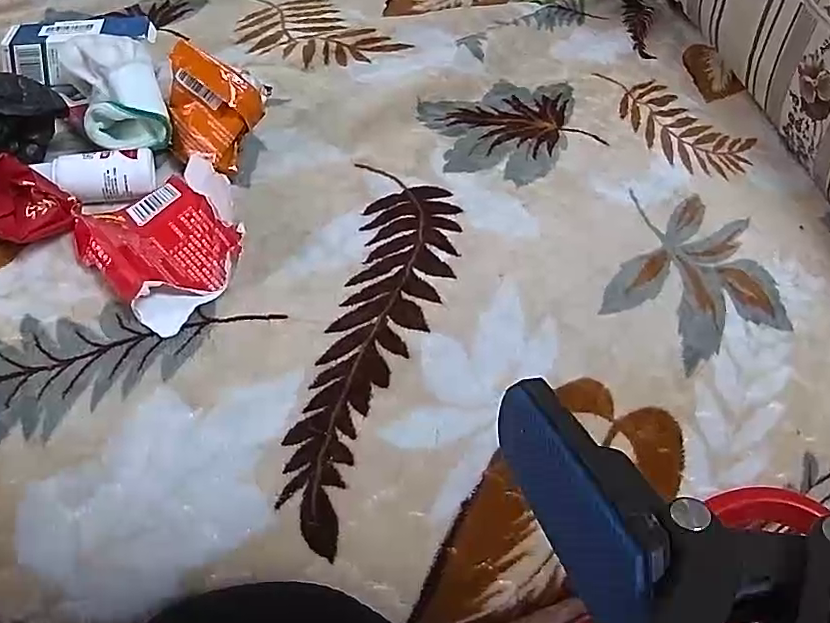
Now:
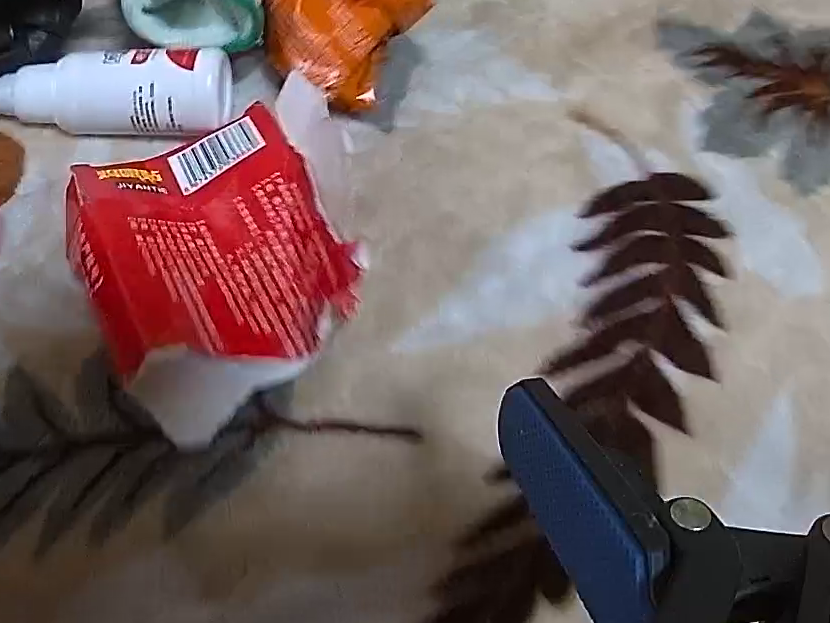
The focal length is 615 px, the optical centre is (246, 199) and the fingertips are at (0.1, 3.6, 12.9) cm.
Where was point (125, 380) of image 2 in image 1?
[129, 308]
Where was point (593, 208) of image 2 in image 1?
[370, 209]
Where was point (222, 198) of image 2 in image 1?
[161, 224]
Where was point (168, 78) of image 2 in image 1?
[123, 165]
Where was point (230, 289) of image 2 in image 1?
[174, 264]
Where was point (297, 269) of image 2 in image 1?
[209, 249]
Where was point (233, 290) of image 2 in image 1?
[176, 264]
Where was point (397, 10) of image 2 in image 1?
[245, 117]
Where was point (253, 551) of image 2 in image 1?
[212, 381]
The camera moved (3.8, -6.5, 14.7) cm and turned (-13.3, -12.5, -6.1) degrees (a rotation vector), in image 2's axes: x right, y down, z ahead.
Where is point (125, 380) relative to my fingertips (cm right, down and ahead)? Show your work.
Match in image 1: (129, 308)
Lens distortion: small
Without the rotation = (129, 308) rotated by (13.3, 12.5, 6.1) degrees = (262, 158)
Disparity in y = 158 - 380 = -222 px
Pixels from centre = 158 - 199 = -41 px
Depth = (focal length × move down - pixels from centre × move ahead) / disparity = (615 × (-6.5) - (-41) × 14.7) / (-222) = (-3997.5 - (-602.7)) / (-222) = -3394.8 / (-222) = 15.3 cm
Right of the camera ≈ -3.1 cm
Down from the camera ≈ 4.7 cm
From the fingertips = (right, down, depth) - fingertips = (-3.1, 4.7, 15.3) - (0.1, 3.6, 12.9) = (-3.2, 1.1, 2.4) cm
Would closing now pinch that exact spot? no
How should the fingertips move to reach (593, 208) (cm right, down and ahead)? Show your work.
Match in image 1: (370, 209)
Lens distortion: large, but it mostly cancels out here
Without the rotation = (370, 209) rotated by (13.3, 12.5, 6.1) degrees = (529, 81)
Disparity in y = 81 - 208 = -127 px
Pixels from centre = 81 - 199 = -118 px
Depth = (focal length × move down - pixels from centre × move ahead) / disparity = (615 × (-6.5) - (-118) × 14.7) / (-127) = (-3997.5 - (-1734.6)) / (-127) = -2262.9 / (-127) = 17.8 cm
Right of the camera ≈ 11.3 cm
Down from the camera ≈ 0.3 cm
From the fingertips = (right, down, depth) - fingertips = (11.3, 0.3, 17.8) - (0.1, 3.6, 12.9) = (11.2, -3.3, 4.9) cm
Would closing now pinch that exact spot? no
